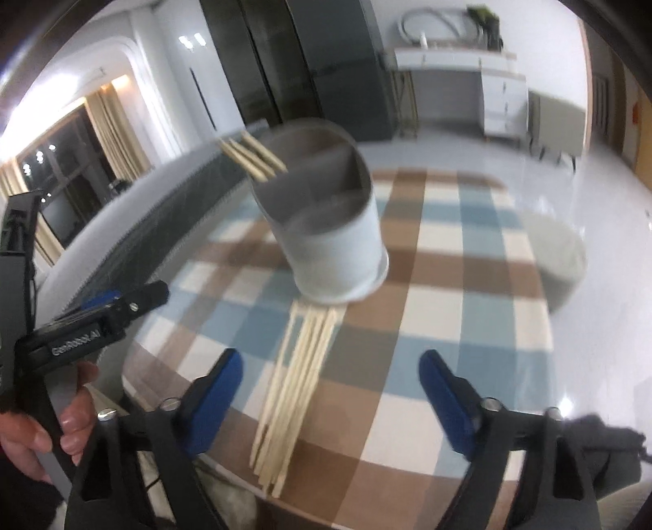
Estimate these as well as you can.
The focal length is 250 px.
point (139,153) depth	2612 millimetres
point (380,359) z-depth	229 millimetres
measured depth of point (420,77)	1475 millimetres
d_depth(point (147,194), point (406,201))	376 millimetres
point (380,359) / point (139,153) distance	4337 millimetres
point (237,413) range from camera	218 millimetres
